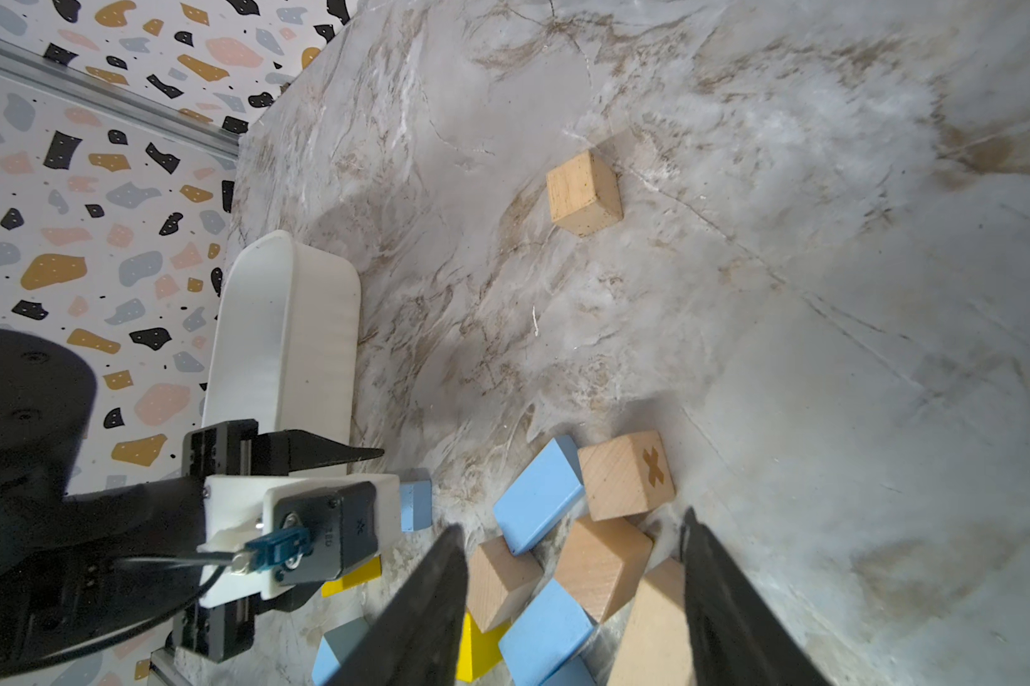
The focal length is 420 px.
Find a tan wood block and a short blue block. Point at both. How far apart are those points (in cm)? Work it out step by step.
Tan wood block: at (624, 465), depth ~ 18.3 cm
Short blue block: at (545, 491), depth ~ 22.5 cm
Offset in the image plane ~ 4.7 cm
Depth offset = 22.5 - 18.3 = 4.2 cm
Total distance = sqrt(offset in the image plane**2 + depth offset**2) = sqrt(4.7**2 + 4.2**2) = 6.3 cm
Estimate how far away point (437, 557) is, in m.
0.082
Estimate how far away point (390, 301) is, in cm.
36.5
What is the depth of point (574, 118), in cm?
27.2
